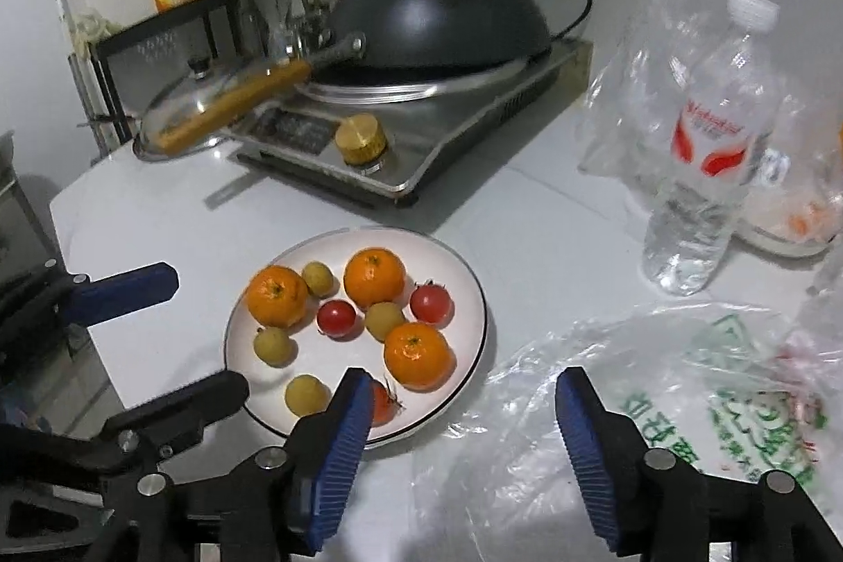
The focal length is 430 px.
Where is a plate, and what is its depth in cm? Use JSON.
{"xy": [322, 356], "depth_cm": 27.3}
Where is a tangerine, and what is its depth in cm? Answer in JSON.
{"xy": [375, 271], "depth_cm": 27.8}
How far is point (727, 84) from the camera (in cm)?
20.5
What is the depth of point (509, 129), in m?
0.507
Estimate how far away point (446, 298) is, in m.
0.284
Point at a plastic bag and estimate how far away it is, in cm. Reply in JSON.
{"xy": [514, 560], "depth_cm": 18.2}
